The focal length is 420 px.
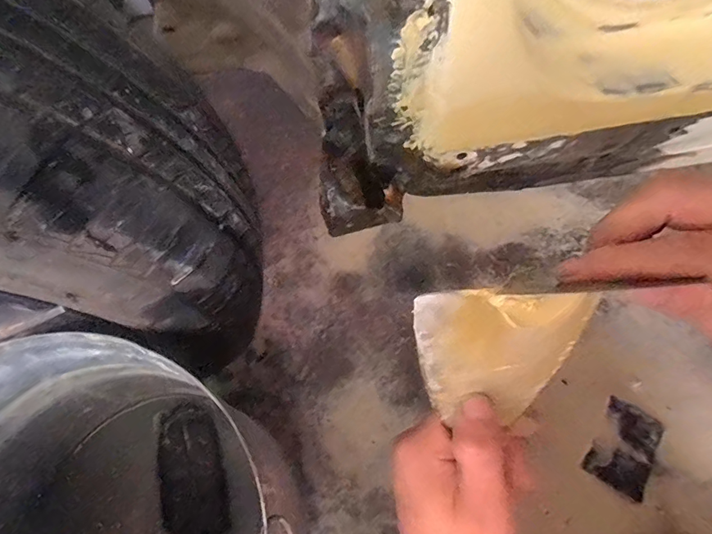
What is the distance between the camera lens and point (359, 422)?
56.4 cm

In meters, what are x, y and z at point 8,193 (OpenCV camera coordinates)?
(-0.141, -0.030, 0.157)

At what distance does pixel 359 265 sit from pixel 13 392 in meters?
0.47

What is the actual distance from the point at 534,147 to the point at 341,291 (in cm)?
38.1

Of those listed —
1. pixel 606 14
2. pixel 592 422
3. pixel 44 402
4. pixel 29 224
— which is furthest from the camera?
pixel 592 422

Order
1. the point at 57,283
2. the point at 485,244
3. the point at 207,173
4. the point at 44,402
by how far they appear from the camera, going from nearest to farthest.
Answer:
1. the point at 57,283
2. the point at 207,173
3. the point at 44,402
4. the point at 485,244

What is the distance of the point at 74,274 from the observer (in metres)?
0.20

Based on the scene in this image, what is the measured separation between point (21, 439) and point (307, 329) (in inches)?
14.24

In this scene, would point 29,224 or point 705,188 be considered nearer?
point 29,224

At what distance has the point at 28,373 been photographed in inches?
11.39

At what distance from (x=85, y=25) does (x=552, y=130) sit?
0.969 ft

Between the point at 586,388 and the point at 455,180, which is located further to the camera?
the point at 586,388

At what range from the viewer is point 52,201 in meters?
0.17

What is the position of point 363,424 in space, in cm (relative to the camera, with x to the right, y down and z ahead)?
(0.8, 20.9, 56.4)

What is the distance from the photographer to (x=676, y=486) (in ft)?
1.89

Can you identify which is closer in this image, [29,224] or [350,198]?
[29,224]

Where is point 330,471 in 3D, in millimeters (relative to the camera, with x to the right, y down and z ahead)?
(-34, 264, 543)

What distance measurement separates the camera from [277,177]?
76.0 cm

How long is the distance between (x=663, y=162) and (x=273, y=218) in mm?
508

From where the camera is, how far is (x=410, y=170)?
336 millimetres

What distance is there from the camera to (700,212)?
0.20m

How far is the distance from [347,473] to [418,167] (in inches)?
15.89

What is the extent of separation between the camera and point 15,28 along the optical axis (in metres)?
0.17
